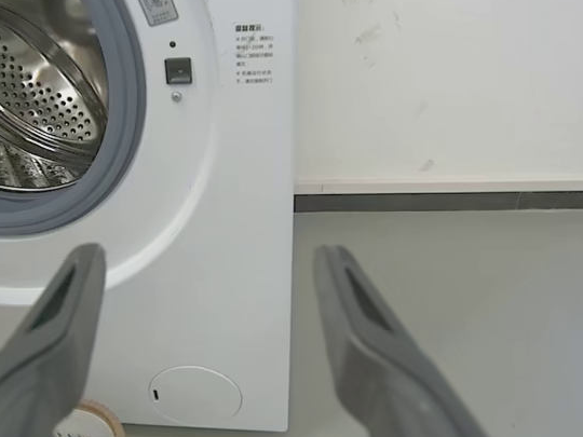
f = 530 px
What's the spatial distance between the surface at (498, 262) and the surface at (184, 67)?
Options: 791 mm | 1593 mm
791 mm
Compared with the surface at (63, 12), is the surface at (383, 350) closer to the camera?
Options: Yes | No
Yes
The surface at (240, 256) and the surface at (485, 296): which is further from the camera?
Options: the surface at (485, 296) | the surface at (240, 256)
the surface at (485, 296)
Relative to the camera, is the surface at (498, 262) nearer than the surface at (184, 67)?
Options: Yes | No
No
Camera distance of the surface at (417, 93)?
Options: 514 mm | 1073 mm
1073 mm
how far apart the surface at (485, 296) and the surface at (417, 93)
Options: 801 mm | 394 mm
394 mm
